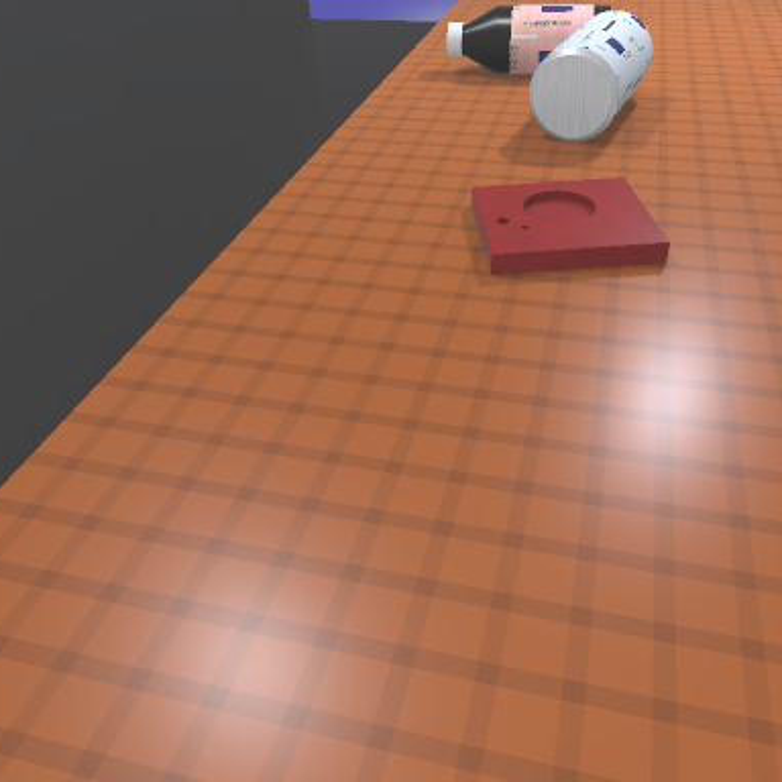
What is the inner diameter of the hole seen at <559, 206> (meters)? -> ~0.044m
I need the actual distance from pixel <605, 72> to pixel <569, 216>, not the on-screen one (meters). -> ~0.140m
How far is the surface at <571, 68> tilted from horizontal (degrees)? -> ~90 deg
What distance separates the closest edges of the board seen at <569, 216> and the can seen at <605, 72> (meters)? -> ~0.082m
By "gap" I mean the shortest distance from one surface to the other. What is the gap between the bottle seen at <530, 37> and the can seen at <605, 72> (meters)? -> ~0.022m
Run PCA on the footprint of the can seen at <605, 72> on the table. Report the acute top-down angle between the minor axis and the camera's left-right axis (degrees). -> ~30 deg
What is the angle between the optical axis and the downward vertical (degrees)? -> ~51 deg
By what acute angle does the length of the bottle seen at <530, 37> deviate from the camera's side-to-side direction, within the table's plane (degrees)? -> ~10 deg
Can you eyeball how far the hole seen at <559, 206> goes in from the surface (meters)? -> ~0.006m
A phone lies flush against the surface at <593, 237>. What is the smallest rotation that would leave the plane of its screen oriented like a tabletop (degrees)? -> ~1 deg
